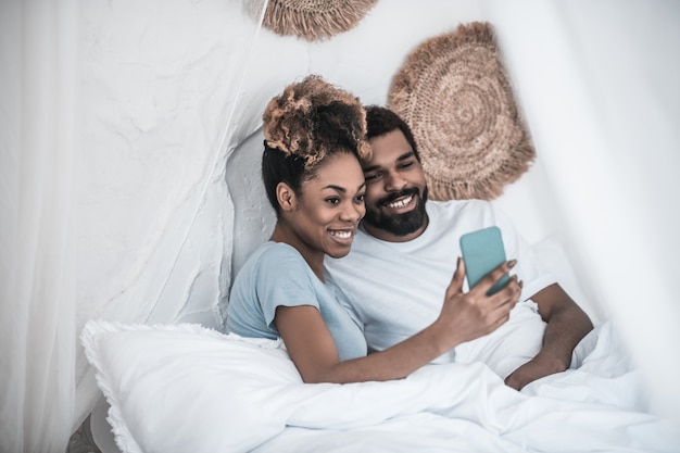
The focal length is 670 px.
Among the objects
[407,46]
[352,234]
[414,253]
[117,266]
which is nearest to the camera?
[117,266]

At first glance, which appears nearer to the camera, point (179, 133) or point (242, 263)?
point (179, 133)

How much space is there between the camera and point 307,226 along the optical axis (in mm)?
1309

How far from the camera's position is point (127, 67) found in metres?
1.06

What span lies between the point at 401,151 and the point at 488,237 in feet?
2.14

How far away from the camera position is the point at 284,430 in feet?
3.25

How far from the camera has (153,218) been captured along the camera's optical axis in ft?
3.77

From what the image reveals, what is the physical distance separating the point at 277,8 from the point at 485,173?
771mm

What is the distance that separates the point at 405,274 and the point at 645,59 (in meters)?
0.86

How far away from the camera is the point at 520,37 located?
83 cm

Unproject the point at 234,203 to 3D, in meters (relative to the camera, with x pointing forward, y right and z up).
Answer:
(1.52, -0.24, 0.05)

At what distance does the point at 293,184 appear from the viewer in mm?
1300

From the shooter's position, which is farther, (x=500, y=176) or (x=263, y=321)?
(x=500, y=176)

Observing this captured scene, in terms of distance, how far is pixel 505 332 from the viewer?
1527 millimetres

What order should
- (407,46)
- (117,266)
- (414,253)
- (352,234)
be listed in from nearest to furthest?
(117,266) → (352,234) → (414,253) → (407,46)

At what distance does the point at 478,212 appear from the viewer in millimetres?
1722

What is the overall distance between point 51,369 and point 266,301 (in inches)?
14.0

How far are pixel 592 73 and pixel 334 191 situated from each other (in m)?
0.60

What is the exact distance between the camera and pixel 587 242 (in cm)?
81

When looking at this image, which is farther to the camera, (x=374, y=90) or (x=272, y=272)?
(x=374, y=90)

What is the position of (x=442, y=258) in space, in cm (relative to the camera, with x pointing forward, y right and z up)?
(161, 24, -8)

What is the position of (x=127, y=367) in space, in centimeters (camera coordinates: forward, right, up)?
(105, -33, -22)

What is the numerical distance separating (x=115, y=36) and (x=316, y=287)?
1.76 ft
